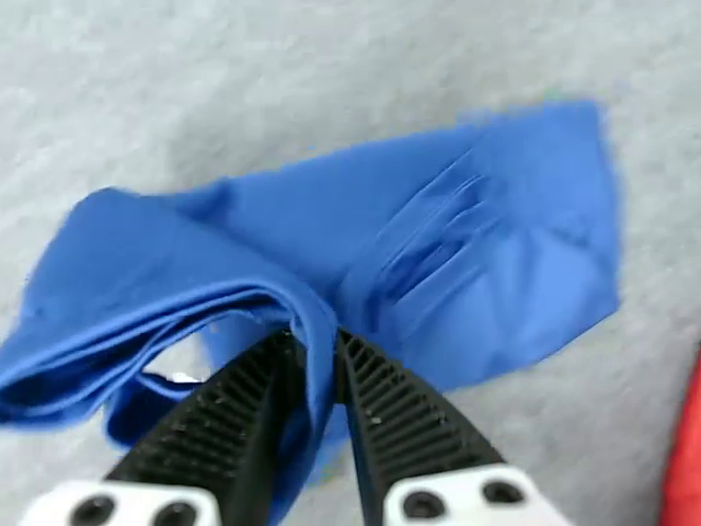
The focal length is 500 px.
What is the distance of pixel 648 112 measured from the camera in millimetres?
264

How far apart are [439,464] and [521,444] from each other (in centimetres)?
19.4

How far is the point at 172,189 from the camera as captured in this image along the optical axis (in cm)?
25.2

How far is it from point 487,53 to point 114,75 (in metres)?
0.191

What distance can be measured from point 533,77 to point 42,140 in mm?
252

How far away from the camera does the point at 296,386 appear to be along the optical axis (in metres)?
0.121

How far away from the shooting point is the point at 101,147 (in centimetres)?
25.1

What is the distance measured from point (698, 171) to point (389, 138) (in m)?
0.166

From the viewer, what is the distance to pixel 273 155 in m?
0.257

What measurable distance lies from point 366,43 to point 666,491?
27.6 cm

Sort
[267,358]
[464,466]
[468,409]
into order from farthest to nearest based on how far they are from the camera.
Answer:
[468,409], [267,358], [464,466]

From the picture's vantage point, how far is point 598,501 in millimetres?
253

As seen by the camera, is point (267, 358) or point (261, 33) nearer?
point (267, 358)

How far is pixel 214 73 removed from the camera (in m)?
0.257

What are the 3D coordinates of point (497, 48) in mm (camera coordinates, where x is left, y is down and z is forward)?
(-83, -108, 260)

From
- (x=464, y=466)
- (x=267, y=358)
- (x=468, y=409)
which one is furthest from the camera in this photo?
(x=468, y=409)

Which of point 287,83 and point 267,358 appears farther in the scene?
point 287,83

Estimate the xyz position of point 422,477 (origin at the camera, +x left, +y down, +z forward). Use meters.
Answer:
(-0.013, 0.035, 0.080)

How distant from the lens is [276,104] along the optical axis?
0.848ft

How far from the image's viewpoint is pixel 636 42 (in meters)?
0.266

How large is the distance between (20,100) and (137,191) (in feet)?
0.242

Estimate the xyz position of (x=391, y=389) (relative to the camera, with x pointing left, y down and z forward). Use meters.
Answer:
(-0.011, 0.027, 0.102)

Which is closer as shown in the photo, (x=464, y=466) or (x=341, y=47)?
(x=464, y=466)
